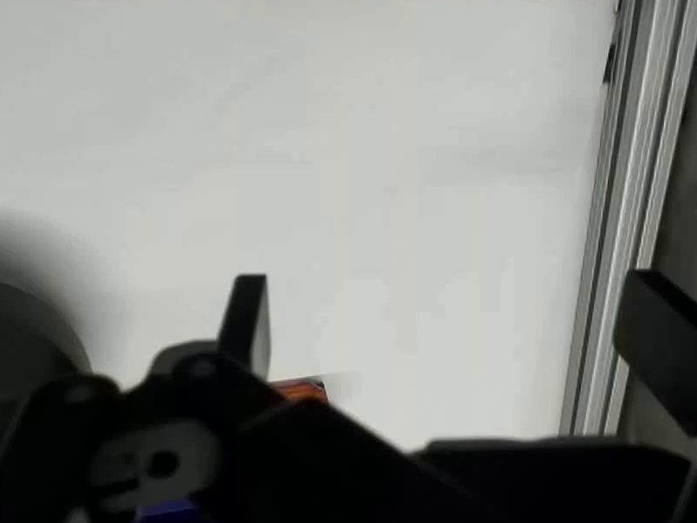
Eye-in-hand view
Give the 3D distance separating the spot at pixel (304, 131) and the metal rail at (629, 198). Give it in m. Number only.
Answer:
0.248
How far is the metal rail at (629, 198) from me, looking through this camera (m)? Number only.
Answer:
0.478
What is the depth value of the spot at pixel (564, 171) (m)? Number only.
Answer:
0.486
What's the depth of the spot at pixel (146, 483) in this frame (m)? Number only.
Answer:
0.106
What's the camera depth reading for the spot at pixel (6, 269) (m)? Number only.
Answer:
0.443
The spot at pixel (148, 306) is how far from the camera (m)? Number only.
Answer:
0.478
